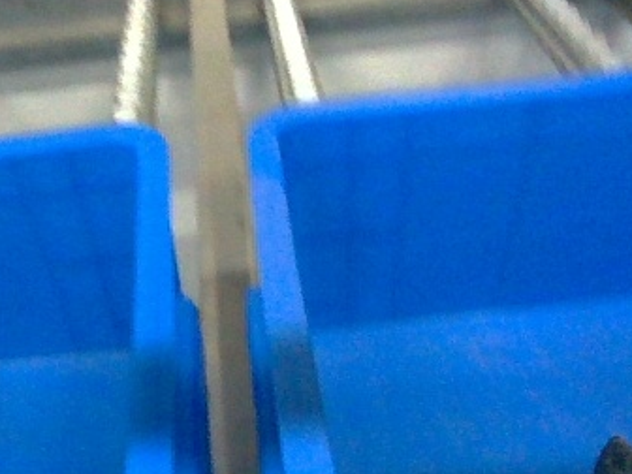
what's the side-to-side gap from the fingers to the shallow blue plastic tray located at 516,275
I need it in mm. Answer: 163 millimeters to the right
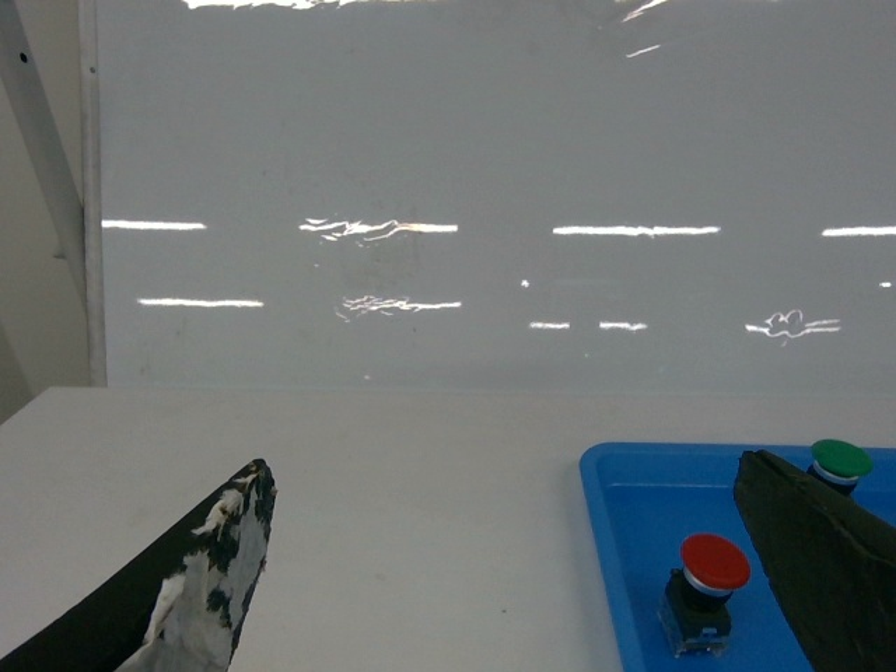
what's the side-to-side gap from the fingers to the shallow blue tray
I need it in mm. Answer: 154 millimeters to the right
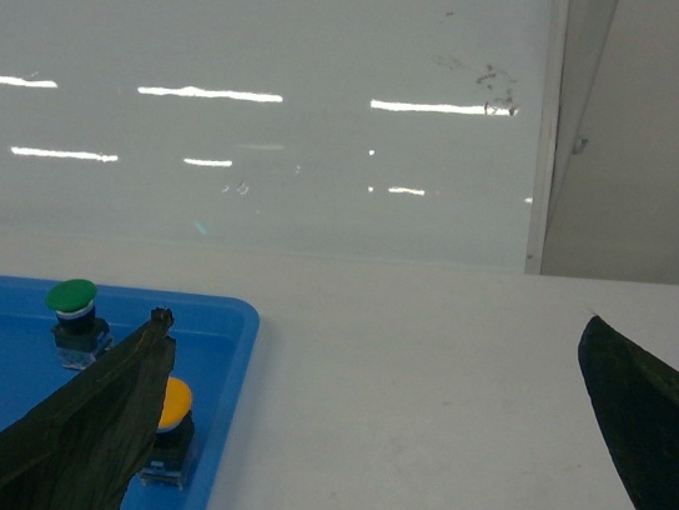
what's the side-to-side gap from the fingers to the green button
I need it in mm. Answer: 224 millimeters to the left
